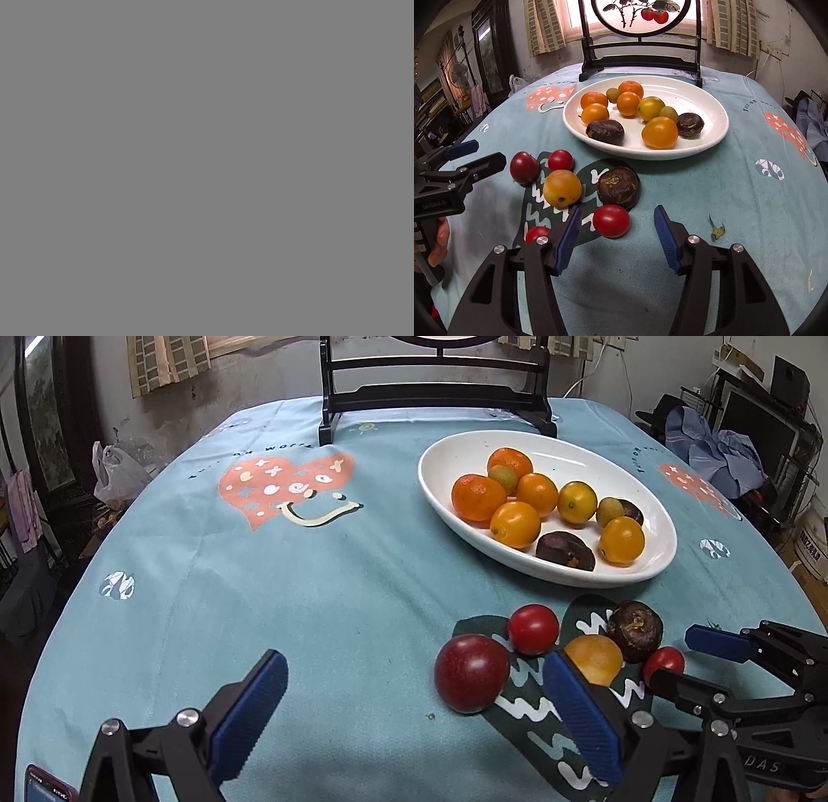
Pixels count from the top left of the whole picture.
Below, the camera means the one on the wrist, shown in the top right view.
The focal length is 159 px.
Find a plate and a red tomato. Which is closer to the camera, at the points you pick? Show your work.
Plate: at (711, 139), depth: about 16.0 cm
Red tomato: at (611, 221), depth: about 11.8 cm
Compare the depths: 11.8 < 16.0
Answer: red tomato
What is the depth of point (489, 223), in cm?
13.9
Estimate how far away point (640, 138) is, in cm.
20.1
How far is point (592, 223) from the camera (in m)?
0.127
